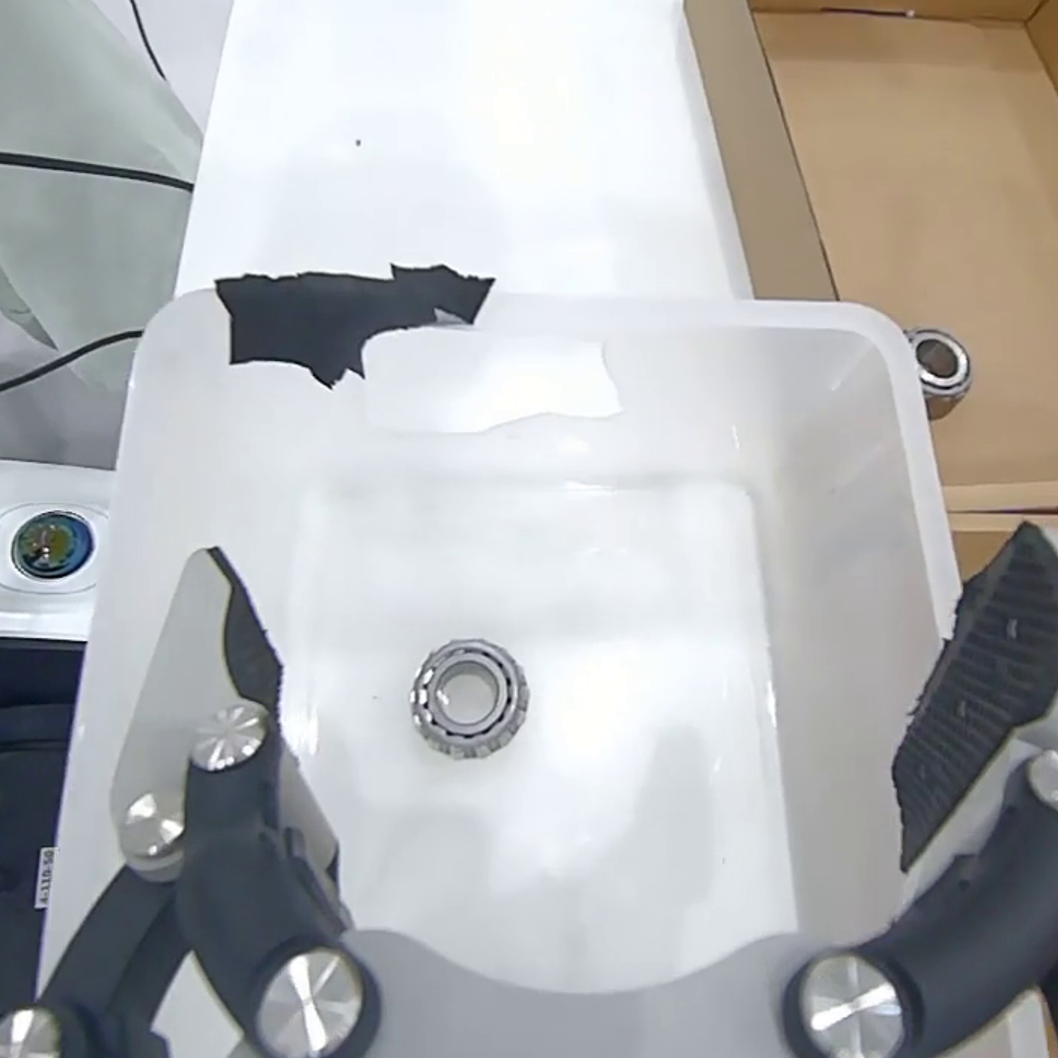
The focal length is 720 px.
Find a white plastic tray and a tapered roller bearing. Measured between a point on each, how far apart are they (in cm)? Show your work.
White plastic tray: at (521, 312), depth ≈ 18.4 cm
Tapered roller bearing: at (473, 699), depth ≈ 23.3 cm
Offset in the image plane ≈ 11.3 cm
Depth offset = 23.3 - 18.4 = 4.9 cm
Straight-line distance = sqrt(offset in the image plane^2 + depth offset^2) = sqrt(11.3^2 + 4.9^2) = 12.3 cm
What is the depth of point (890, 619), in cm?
18.5
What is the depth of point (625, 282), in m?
0.306
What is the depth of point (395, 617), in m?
0.248
